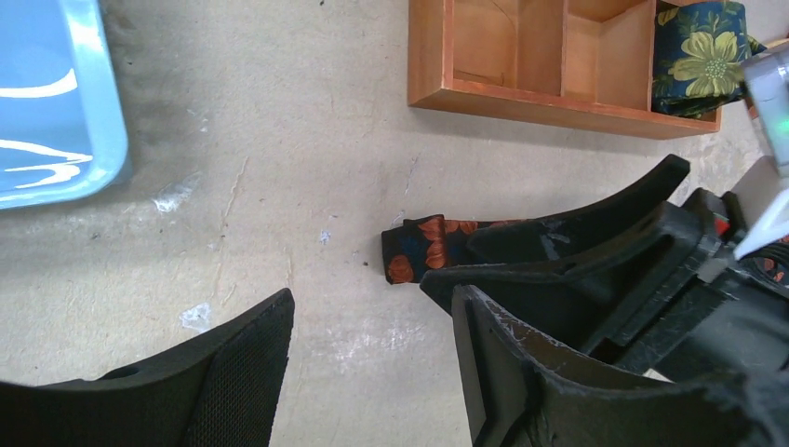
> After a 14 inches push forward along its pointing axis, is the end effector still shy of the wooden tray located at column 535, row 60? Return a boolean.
false
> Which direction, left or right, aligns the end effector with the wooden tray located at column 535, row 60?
To grasp the wooden tray located at column 535, row 60, the jaws have to slide right.
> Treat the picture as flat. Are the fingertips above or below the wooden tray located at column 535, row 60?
In the picture, the fingertips are below the wooden tray located at column 535, row 60.
